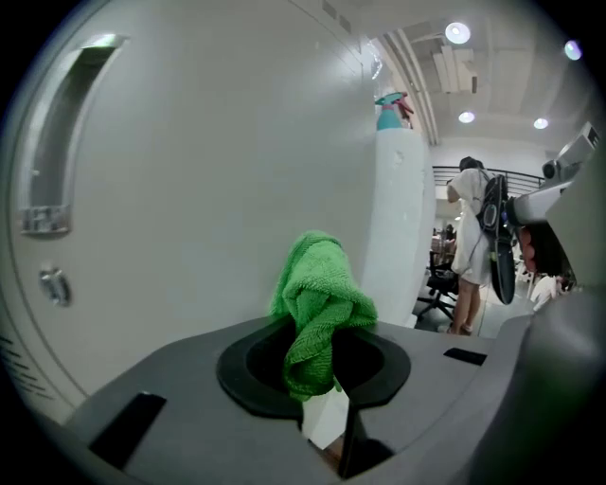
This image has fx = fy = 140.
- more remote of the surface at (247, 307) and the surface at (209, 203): The surface at (247, 307).
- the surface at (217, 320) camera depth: 74 mm.
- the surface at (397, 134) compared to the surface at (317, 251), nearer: The surface at (317, 251).
